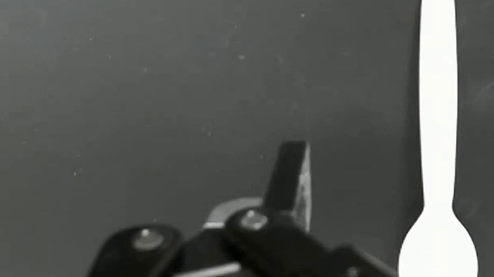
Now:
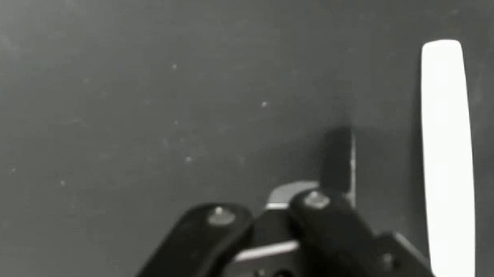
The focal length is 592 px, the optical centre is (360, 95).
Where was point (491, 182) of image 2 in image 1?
[471, 92]
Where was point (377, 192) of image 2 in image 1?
[382, 95]
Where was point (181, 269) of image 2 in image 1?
on the gripper
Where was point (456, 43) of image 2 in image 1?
out of view
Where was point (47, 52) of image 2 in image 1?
out of view
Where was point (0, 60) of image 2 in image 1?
out of view
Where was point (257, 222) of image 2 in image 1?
on the gripper
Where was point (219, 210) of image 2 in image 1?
on the gripper
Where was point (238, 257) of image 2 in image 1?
on the gripper
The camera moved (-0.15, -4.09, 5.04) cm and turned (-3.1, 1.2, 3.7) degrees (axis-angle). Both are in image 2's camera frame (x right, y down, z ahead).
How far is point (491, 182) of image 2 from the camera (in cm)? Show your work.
Same point in image 1: (471, 92)
Lens distortion: small
Corrected for the turn = (471, 92) rotated by (3.1, -1.2, -3.7) degrees = (457, 53)
Disparity in y = 53 - 182 = -129 px
Pixels from centre = 53 - 95 = -42 px
Depth = (focal length * move down - pixels from centre * move ahead) / disparity = (592 * (-4.09) - (-42) * 5.04) / (-129) = (-2421.28 - (-211.68)) / (-129) = -2209.6 / (-129) = 17.1 cm
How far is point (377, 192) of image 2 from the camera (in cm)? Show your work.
Same point in image 1: (382, 95)
Lens distortion: small
Corrected for the turn = (382, 95) rotated by (3.1, -1.2, -3.7) degrees = (369, 62)
Disparity in y = 62 - 192 = -130 px
Pixels from centre = 62 - 95 = -33 px
Depth = (focal length * move down - pixels from centre * move ahead) / disparity = (592 * (-4.09) - (-33) * 5.04) / (-130) = (-2421.28 - (-166.32)) / (-130) = -2254.96 / (-130) = 17.3 cm
